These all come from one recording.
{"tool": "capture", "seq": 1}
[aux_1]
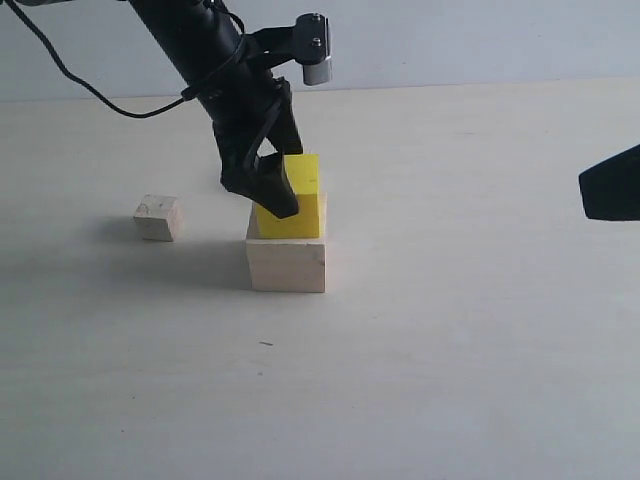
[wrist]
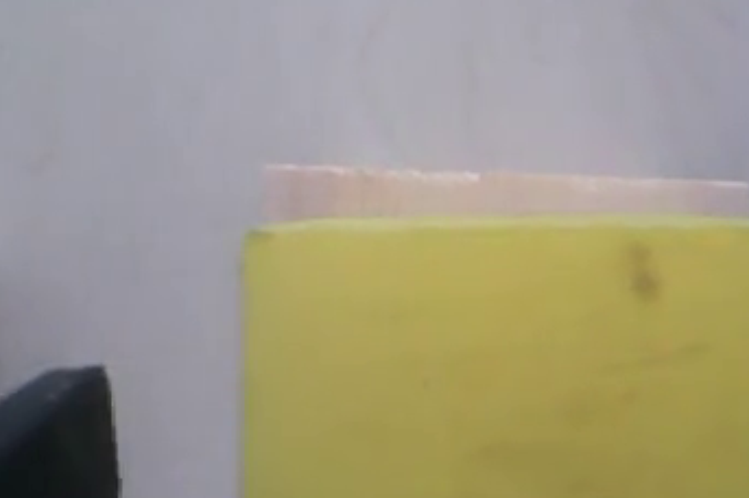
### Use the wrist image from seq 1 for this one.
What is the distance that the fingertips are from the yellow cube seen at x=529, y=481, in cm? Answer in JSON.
{"result_cm": 1.4}

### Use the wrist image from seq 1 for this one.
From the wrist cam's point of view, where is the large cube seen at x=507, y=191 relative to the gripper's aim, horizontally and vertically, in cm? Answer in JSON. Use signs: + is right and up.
{"right_cm": 0.3, "up_cm": 0.7}

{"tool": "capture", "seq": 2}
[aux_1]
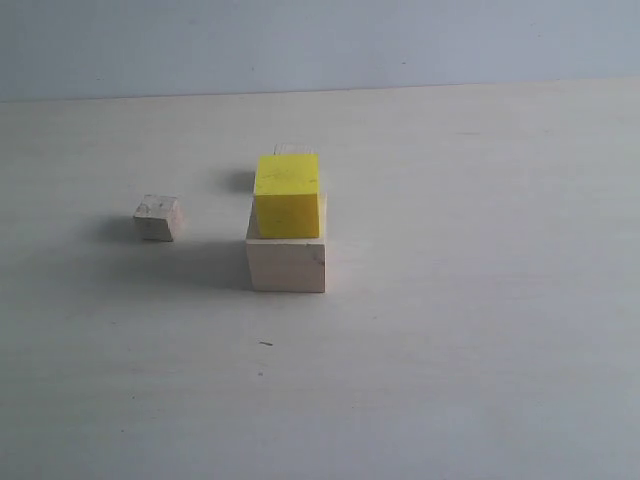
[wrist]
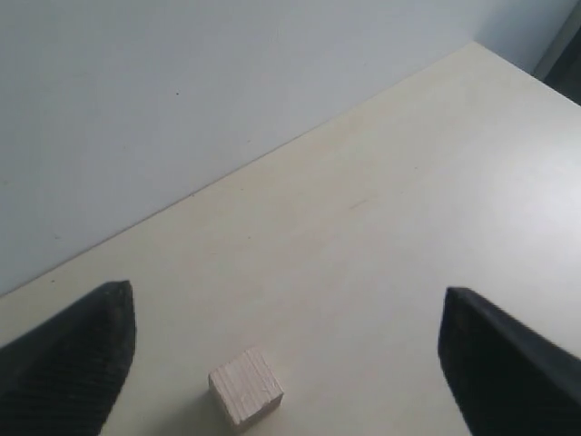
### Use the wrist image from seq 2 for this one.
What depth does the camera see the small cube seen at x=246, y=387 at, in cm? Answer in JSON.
{"result_cm": 38.8}

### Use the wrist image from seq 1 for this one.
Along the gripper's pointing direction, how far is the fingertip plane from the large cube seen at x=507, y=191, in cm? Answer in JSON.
{"result_cm": 6.1}

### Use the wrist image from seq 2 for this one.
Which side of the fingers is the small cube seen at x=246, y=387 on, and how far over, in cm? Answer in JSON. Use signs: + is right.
{"right_cm": -3.8}

